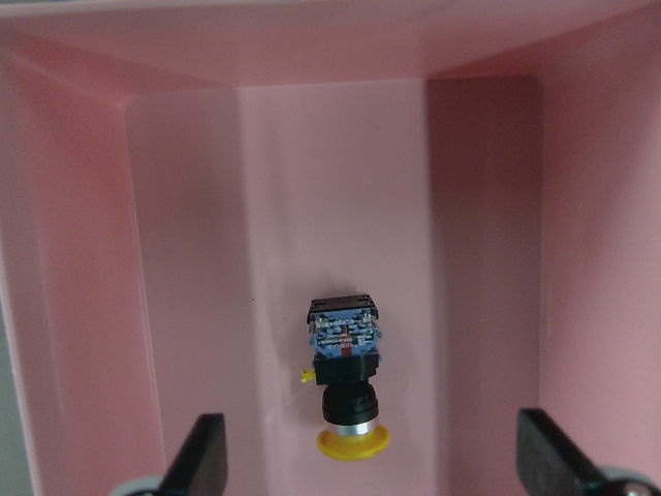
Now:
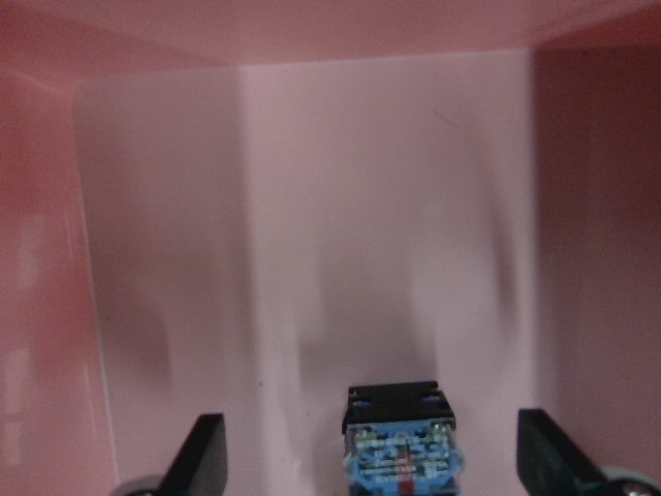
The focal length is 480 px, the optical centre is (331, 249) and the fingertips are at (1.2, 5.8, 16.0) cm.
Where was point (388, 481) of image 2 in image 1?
[336, 348]
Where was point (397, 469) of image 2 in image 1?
[341, 340]
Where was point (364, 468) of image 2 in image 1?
[320, 340]
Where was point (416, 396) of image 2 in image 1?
[354, 299]
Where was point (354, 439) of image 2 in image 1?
[314, 324]
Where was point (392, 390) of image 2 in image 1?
[340, 298]
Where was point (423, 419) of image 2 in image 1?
[357, 308]
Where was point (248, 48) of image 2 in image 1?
[244, 76]
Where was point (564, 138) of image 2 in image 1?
[445, 137]
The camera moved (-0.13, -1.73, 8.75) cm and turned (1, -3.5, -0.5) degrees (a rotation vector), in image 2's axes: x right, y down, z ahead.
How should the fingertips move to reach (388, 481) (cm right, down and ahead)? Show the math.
Match in image 1: (336, 348)
Lens distortion: small
With the camera's turn undone = (336, 348) rotated by (-1, 3.5, 0.5) degrees = (365, 357)
Disparity in y = 357 − 481 = -124 px
Pixels from centre = 357 − 249 = 108 px
Depth = (focal length × move down − pixels from centre × move ahead) ÷ disparity = (480 × (-1.73) − 108 × 8.75) ÷ (-124) = (-830.4 − 945) ÷ (-124) = -1775.4 ÷ (-124) = 14.3 cm
Right of the camera = (x − centre x) × depth ÷ focal length = (388 − 331) × 14.3 ÷ 480 = 1.7 cm
Down from the camera = (y − centre y) × depth ÷ focal length = (481 − 249) × 14.3 ÷ 480 = 6.9 cm
From the fingertips = (right, down, depth) − fingertips = (1.7, 6.9, 14.3) − (1.2, 5.8, 16.0) = (0.5, 1.1, -1.7) cm
Between the fingers? maybe
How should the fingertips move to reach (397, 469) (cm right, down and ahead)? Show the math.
Match in image 1: (341, 340)
Lens distortion: small
With the camera's turn undone = (341, 340) rotated by (-1, 3.5, 0.5) degrees = (370, 349)
Disparity in y = 349 − 469 = -120 px
Pixels from centre = 349 − 249 = 100 px
Depth = (focal length × move down − pixels from centre × move ahead) ÷ disparity = (480 × (-1.73) − 100 × 8.75) ÷ (-120) = (-830.4 − 875) ÷ (-120) = -1705.4 ÷ (-120) = 14.2 cm
Right of the camera = (x − centre x) × depth ÷ focal length = (397 − 331) × 14.2 ÷ 480 = 2.0 cm
Down from the camera = (y − centre y) × depth ÷ focal length = (469 − 249) × 14.2 ÷ 480 = 6.5 cm
From the fingertips = (right, down, depth) − fingertips = (2.0, 6.5, 14.2) − (1.2, 5.8, 16.0) = (0.8, 0.7, -1.8) cm
Between the fingers? yes
